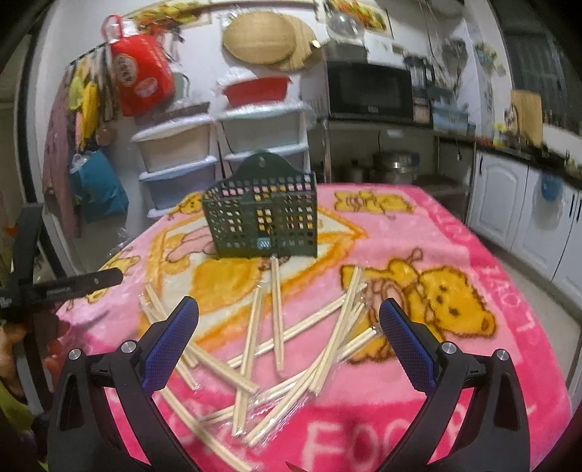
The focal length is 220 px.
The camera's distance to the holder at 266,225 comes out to three hundred forty millimetres.
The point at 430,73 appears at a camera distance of seven hundred eighty-three millimetres.
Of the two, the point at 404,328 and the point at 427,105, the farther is the point at 427,105.
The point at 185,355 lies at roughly one hundred ninety-five millimetres from the camera.
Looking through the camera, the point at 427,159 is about one thousand four hundred two millimetres away.
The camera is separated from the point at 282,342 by two hundred nine millimetres.
